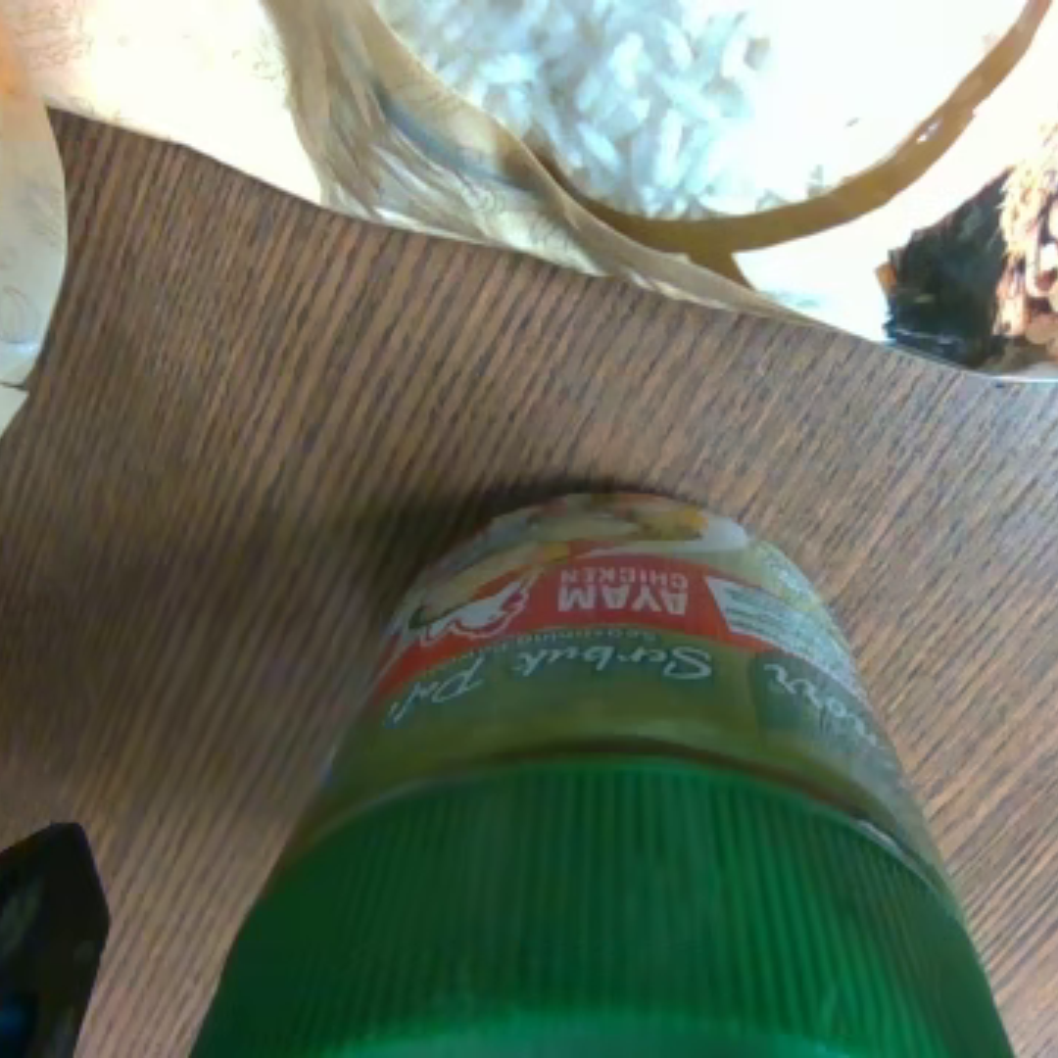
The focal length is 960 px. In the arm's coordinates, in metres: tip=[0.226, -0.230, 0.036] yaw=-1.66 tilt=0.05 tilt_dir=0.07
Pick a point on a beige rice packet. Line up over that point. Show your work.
Beige rice packet: at (277, 83)
Where the gripper would land: (609, 648)
Offset right in the picture ≈ -0.036 m
Offset up in the picture ≈ 0.074 m
Picture right, in the arm's axes = (cos(yaw), sin(yaw)) = (cos(-1.66), sin(-1.66)) = (-0.089, -0.996)
Picture up, in the arm's axes = (-sin(yaw), cos(yaw)) = (0.996, -0.089)
Move = offset right × picture right + offset up × picture up = -0.036 × (-0.089, -0.996) + 0.074 × (0.996, -0.089) = (0.077, 0.029) m
New position = tip + move = (0.226, -0.230) + (0.077, 0.029) = (0.303, -0.201) m
Distance to move = √(0.077² + 0.029²) = 0.082 m
Lined up before the move (within 0.02 m)? 0.082 ≥ 0.02, so no
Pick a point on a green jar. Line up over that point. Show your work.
Green jar: at (609, 868)
Where the gripper would land: (609, 648)
Offset right in the picture ≈ 0.002 m
Offset up in the picture ≈ 0.024 m (measured in the arm's xy plane; from this camera angle, the point appears below the landing spot)
Picture right, in the arm's axes = (cos(yaw), sin(yaw)) = (cos(-1.66), sin(-1.66)) = (-0.089, -0.996)
Picture up, in the arm's axes = (-sin(yaw), cos(yaw)) = (0.996, -0.089)
Move = offset right × picture right + offset up × picture up = 0.002 × (-0.089, -0.996) + 0.024 × (0.996, -0.089) = (0.024, -0.004) m
New position = tip + move = (0.226, -0.230) + (0.024, -0.004) = (0.250, -0.234) m
Distance to move = √(0.024² + (-0.004)²) = 0.024 m
Lined up before the move (within 0.02 m)? 0.024 ≥ 0.02, so no
